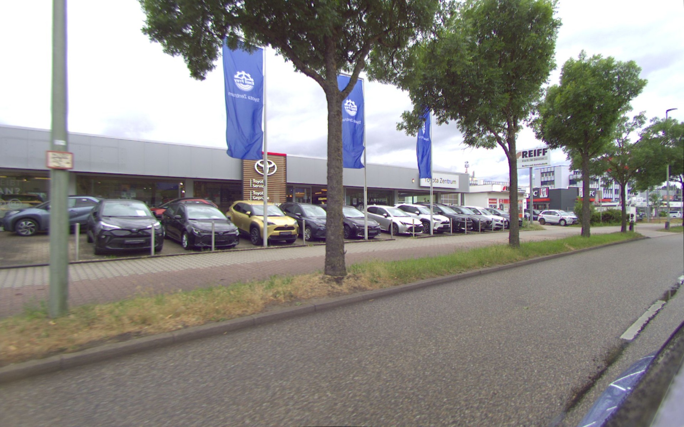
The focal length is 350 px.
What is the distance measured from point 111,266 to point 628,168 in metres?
28.6

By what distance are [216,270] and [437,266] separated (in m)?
5.06

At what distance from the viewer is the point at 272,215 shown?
544 inches

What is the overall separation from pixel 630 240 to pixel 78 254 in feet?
77.6

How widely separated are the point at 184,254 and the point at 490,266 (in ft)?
27.8

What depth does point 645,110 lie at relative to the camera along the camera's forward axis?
21.1 m

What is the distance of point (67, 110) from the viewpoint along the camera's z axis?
14.0 ft

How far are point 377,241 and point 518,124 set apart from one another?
22.4ft

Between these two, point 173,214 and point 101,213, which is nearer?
point 101,213

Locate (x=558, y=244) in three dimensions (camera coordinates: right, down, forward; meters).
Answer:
(8.01, 1.23, 12.83)

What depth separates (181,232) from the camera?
479 inches

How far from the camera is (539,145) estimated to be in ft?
91.7

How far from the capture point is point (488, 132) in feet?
43.6

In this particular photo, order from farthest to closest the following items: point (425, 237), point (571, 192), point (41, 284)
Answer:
point (571, 192), point (425, 237), point (41, 284)

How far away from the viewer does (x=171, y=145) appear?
16689 millimetres

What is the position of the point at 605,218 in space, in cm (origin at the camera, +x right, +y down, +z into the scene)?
(2783, 92, 3677)

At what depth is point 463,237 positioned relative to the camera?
18.0 m

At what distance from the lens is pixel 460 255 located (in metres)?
9.46

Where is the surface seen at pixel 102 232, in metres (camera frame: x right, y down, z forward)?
(-6.46, 0.60, 9.73)

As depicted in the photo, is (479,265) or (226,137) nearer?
(479,265)

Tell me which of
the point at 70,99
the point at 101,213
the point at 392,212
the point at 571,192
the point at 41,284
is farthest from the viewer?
the point at 571,192

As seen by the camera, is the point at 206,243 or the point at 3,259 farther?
the point at 206,243

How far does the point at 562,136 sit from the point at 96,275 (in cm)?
1973
